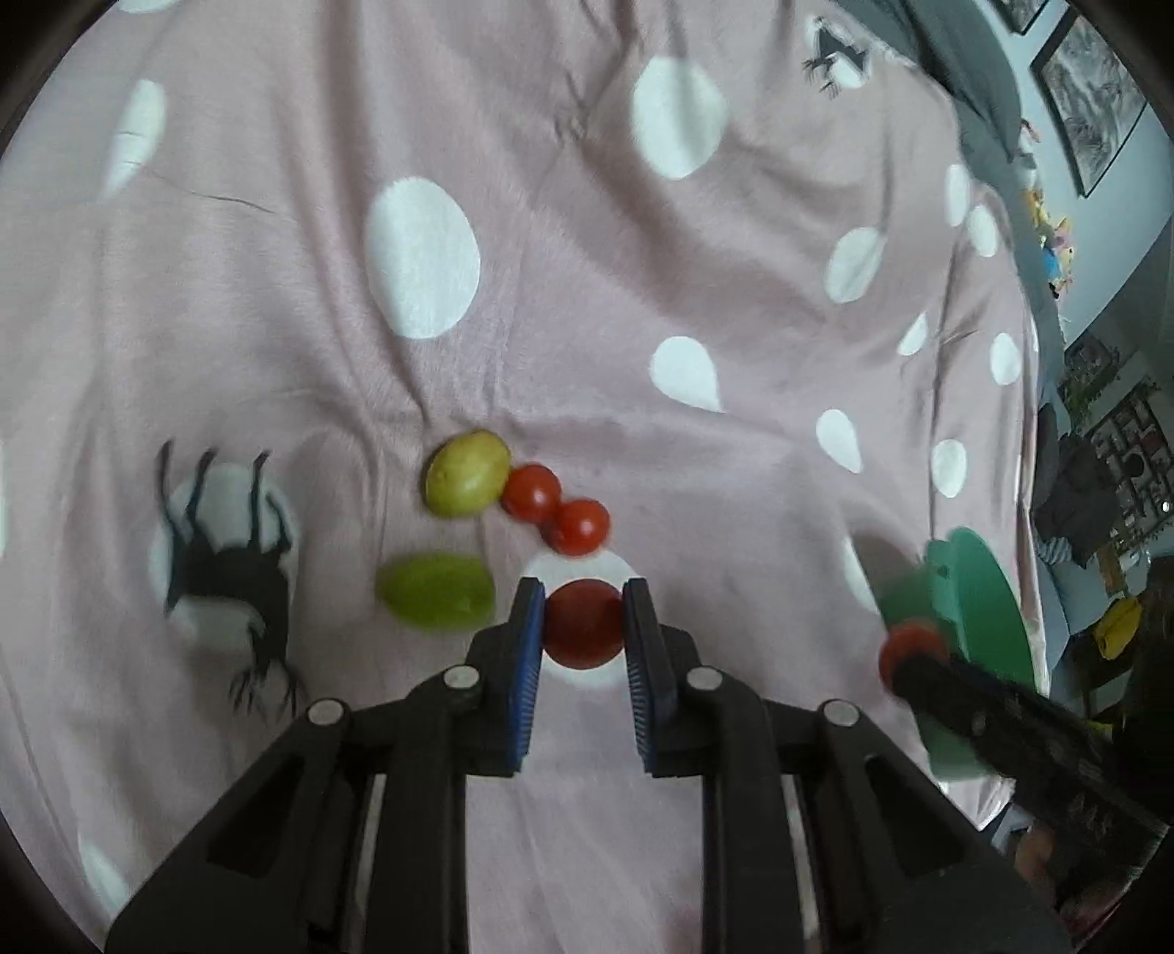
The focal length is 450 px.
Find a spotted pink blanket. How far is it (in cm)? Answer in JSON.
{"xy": [695, 249], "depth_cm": 24.1}
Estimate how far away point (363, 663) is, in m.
0.134
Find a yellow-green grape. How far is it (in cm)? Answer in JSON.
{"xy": [467, 475], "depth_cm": 18.9}
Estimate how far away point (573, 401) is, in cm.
22.7
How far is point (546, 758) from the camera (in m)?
0.157
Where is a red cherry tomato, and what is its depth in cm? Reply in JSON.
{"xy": [532, 494], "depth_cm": 20.5}
